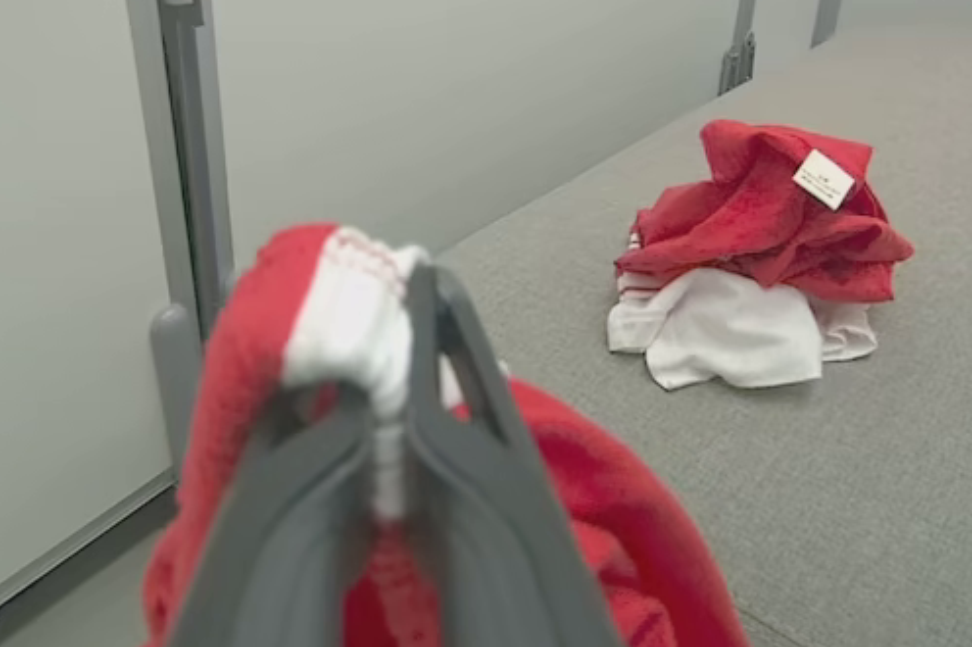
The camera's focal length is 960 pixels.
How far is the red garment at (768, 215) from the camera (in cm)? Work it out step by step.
True span ≈ 8.3 cm
Endpoints: (761, 284), (778, 126)
Apparent span = √((778 − 761)² + (284 − 126)²) = 159 px
Distance = focal length × true span / apparent span = 960 × 8.3 / 159 = 50.1 cm
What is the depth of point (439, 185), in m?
1.06
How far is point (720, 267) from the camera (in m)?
0.51
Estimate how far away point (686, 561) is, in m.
0.12
